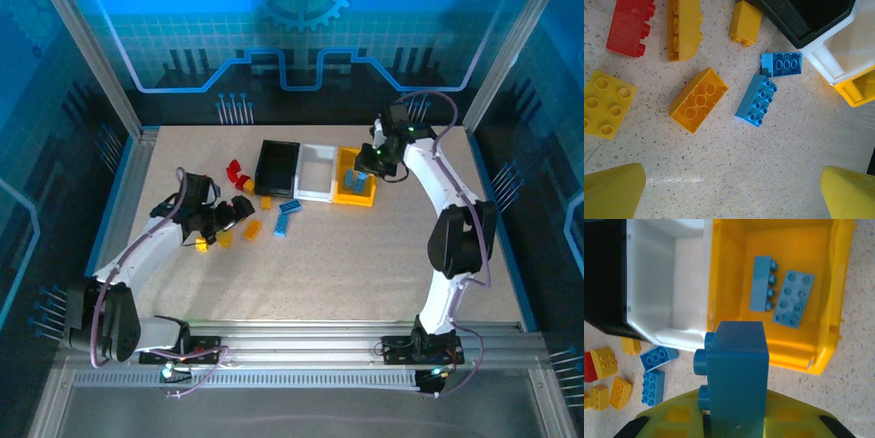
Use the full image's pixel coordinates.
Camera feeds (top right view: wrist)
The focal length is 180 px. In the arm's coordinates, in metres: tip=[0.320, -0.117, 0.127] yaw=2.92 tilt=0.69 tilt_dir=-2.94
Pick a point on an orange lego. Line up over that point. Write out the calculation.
Orange lego: at (698, 100)
Going straight down, the gripper lands at: (665, 123)
Error right in the image ≈ 0.029 m
Error up in the image ≈ 0.024 m
Image right, in the arm's axes = (cos(yaw), sin(yaw)) = (cos(2.92), sin(2.92)) = (-0.976, 0.220)
Image up, in the arm's axes = (-sin(yaw), cos(yaw)) = (-0.220, -0.976)
Move = error right * image right + error up * image up = 0.029 * (-0.976, 0.220) + 0.024 * (-0.220, -0.976) = (-0.034, -0.017) m
Target = tip + move = (0.320, -0.117) + (-0.034, -0.017) = (0.286, -0.134) m
Distance to move = sqrt((-0.034)^2 + (-0.017)^2) = 0.038 m
Lined up to begin with (within 0.02 m)? 0.038 >= 0.02, so no
